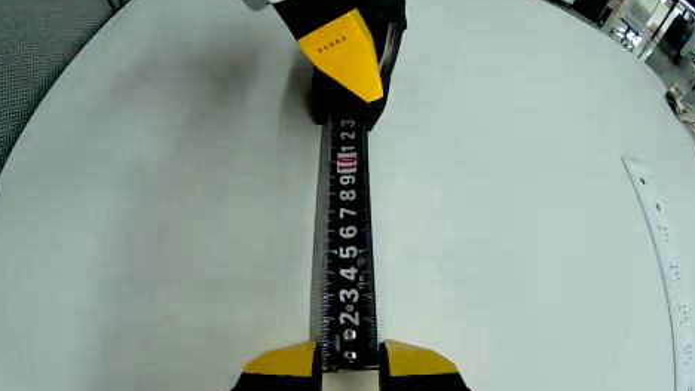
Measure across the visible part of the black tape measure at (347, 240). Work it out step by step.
Actual size: about 2.1 cm
Opposite edges: (320, 241), (371, 240)
Size in pixels = sqrt((371 - 320)^2 + (241 - 240)^2) = 51 px
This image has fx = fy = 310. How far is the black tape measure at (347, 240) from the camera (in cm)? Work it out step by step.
Distance = focal length * actual size / size in pixels = 310 * 2.1 / 51 = 12.8 cm
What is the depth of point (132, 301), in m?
0.118
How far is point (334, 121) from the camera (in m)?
0.172
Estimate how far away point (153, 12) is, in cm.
24.6
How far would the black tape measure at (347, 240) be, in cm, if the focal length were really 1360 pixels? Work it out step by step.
Distance = focal length * actual size / size in pixels = 1360 * 2.1 / 51 = 56.0 cm
